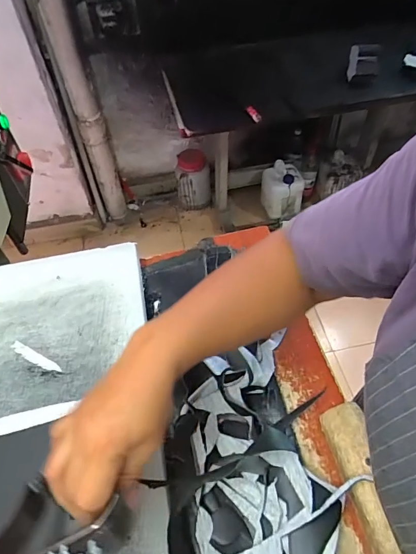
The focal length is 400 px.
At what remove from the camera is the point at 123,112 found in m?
1.794

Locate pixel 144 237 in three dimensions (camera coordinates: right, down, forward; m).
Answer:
(-0.334, -0.206, 2.079)

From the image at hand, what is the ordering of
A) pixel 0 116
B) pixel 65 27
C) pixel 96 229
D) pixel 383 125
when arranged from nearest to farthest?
pixel 0 116 → pixel 65 27 → pixel 383 125 → pixel 96 229

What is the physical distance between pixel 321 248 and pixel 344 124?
5.971 feet

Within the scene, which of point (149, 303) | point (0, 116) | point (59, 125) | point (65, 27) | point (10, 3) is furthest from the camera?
point (59, 125)

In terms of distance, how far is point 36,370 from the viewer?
0.483 meters

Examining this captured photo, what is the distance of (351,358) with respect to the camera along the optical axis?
1523mm

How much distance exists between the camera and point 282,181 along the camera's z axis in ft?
5.986

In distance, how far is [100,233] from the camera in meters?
2.085

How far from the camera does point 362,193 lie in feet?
1.051

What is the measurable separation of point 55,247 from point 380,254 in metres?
1.981

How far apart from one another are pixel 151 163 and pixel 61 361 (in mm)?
1723

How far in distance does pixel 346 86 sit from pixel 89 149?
42.84 inches

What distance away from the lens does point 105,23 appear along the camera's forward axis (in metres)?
1.445

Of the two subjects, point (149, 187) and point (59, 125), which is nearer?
point (59, 125)

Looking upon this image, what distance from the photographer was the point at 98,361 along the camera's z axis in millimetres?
486

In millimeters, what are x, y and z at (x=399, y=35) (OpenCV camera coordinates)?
(661, -834, 1346)

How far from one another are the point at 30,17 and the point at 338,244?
1.581 meters

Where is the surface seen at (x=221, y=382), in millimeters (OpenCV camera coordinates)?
(15, 118, 448)

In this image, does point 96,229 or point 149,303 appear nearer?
point 149,303

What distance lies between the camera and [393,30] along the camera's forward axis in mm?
1352

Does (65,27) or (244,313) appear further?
(65,27)

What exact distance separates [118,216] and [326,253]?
1.936 m
